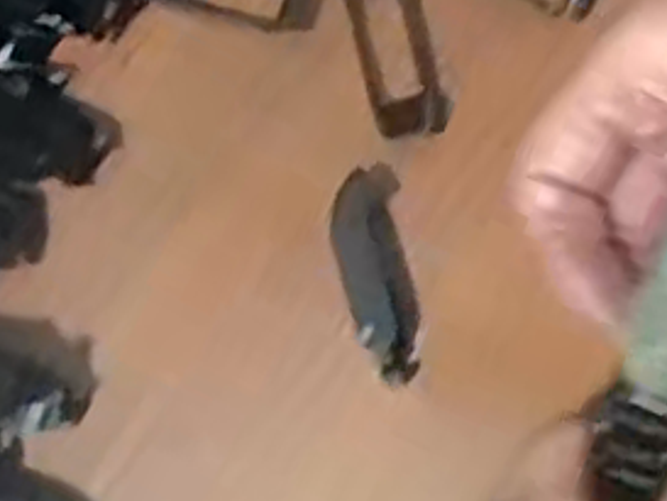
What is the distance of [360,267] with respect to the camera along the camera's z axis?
348 millimetres

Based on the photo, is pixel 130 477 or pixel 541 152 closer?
pixel 541 152

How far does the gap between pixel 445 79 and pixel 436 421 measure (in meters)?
0.094

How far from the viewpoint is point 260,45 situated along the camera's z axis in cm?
38.0

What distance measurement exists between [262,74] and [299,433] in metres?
0.098

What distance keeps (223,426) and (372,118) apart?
91mm

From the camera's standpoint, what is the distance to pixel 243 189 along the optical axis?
37.6 centimetres

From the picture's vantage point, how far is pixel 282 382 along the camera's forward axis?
1.201 ft

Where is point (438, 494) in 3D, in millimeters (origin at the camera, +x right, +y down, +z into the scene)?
(26, 61, 345)

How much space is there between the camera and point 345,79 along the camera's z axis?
373 millimetres

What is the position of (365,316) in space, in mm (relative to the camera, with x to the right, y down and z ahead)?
(8, 17, 345)

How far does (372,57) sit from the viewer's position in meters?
0.374

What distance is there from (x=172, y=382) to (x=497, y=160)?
0.104 metres

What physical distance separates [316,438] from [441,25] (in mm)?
118

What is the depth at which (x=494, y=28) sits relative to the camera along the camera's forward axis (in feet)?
1.224

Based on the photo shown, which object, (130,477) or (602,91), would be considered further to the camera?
(130,477)

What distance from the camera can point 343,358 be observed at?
0.363 metres

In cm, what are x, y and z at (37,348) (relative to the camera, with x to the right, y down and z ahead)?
(-7.7, 2.5, 37.0)

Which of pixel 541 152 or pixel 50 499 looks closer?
pixel 541 152

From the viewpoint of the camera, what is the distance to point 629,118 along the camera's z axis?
0.268 m

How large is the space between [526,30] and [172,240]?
0.113 metres
